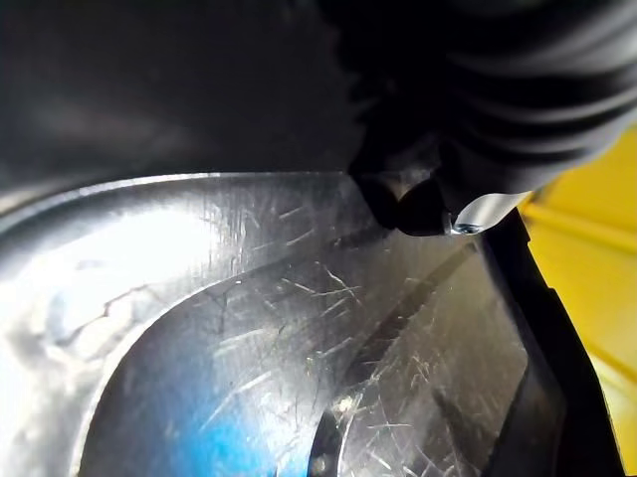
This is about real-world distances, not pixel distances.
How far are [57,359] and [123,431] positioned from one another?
30mm

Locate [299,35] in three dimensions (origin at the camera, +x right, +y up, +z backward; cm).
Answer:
(-0.6, 4.8, -6.8)

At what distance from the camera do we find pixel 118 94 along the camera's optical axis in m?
0.074

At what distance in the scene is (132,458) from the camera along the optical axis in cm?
9.1

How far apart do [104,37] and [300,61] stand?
4.1 centimetres

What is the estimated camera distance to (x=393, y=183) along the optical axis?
120 millimetres

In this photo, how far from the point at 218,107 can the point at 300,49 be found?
2.8 cm

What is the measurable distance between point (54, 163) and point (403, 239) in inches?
4.95

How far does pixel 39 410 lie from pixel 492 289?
174 millimetres

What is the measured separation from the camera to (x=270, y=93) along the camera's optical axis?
8.7cm

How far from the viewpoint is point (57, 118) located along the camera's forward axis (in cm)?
7.1

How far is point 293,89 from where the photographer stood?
86mm

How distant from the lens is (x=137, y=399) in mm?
98

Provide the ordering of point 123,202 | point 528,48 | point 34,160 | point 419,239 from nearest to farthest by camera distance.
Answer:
point 528,48
point 34,160
point 123,202
point 419,239

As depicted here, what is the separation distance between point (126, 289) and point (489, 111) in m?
0.114

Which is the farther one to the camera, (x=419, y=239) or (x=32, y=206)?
(x=419, y=239)

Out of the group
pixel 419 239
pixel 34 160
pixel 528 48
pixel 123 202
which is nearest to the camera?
pixel 528 48

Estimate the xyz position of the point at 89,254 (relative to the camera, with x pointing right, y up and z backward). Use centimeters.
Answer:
(-7.1, -0.2, -9.0)

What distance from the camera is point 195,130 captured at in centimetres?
9.0

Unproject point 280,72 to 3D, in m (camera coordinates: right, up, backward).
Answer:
(-0.012, 0.046, -0.077)

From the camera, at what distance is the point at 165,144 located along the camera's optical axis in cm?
9.2

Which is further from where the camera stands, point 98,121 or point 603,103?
point 98,121
